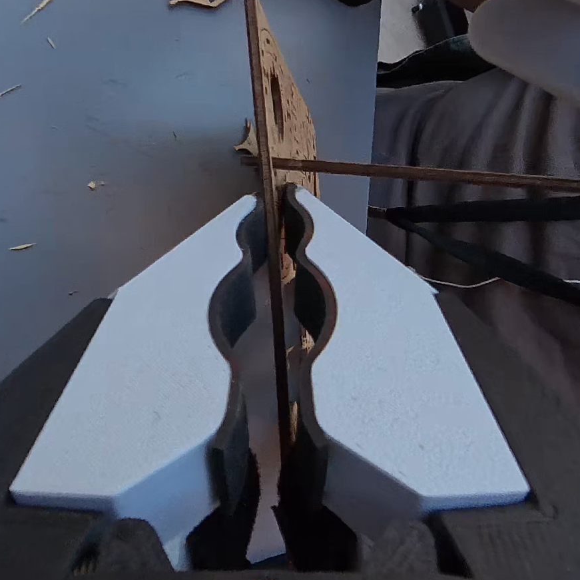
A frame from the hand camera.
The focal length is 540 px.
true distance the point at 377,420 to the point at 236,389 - 20 mm.
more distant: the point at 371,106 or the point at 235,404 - The point at 371,106.
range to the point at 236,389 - 80 mm.
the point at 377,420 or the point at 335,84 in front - The point at 377,420.
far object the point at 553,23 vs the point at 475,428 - The point at 553,23.
